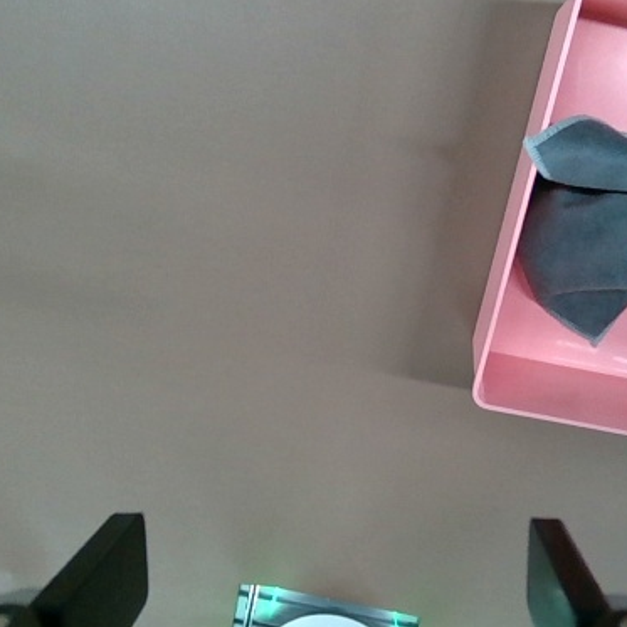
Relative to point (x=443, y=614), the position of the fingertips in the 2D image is higher.
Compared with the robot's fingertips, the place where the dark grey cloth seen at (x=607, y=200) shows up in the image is higher.
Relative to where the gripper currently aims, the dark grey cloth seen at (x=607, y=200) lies 7 inches to the right and 4 inches up.
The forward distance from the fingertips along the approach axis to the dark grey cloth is 13 inches.
